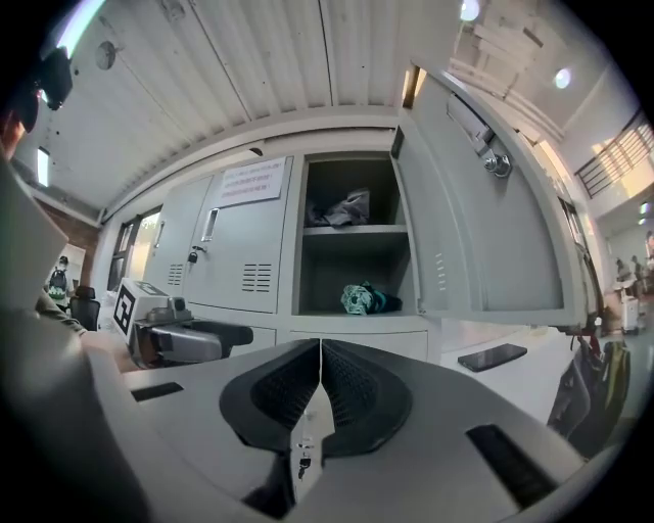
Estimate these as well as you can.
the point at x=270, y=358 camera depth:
8 cm
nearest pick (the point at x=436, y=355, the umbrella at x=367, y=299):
the point at x=436, y=355
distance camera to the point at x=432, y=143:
18 cm
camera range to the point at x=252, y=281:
31 cm
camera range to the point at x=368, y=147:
38 cm
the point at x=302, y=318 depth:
28 cm
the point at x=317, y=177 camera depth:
45 cm
